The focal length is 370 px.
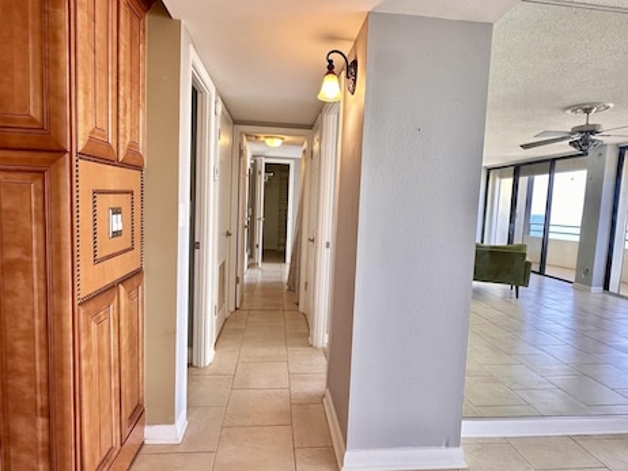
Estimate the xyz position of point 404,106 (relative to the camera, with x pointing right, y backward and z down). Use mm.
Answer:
(409, -1653, -585)

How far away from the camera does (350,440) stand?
1.79 meters

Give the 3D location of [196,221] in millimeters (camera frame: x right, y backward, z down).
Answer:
(-870, -2697, -109)

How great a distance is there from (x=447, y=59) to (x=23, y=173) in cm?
173

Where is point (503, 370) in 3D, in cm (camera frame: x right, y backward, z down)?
(138, -271, 98)

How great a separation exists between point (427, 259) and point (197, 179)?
171 cm

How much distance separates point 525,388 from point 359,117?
6.96ft

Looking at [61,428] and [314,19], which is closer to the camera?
[61,428]

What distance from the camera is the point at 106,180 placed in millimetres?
1405

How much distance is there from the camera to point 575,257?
521cm

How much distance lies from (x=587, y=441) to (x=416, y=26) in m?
2.42

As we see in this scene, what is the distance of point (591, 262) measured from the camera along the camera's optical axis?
16.2 ft

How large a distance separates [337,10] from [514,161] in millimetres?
4539

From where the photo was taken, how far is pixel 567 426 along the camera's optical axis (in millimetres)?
2179

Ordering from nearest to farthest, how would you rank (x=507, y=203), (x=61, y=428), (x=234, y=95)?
(x=61, y=428)
(x=234, y=95)
(x=507, y=203)

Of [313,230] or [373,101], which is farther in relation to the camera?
[313,230]

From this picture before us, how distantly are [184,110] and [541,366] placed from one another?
10.00ft

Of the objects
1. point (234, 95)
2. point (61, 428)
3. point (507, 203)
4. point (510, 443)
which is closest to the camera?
point (61, 428)

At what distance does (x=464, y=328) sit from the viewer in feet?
5.93

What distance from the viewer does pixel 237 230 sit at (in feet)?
13.7

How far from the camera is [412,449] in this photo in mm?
1821

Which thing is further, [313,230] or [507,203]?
[507,203]

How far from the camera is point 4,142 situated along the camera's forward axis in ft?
3.75
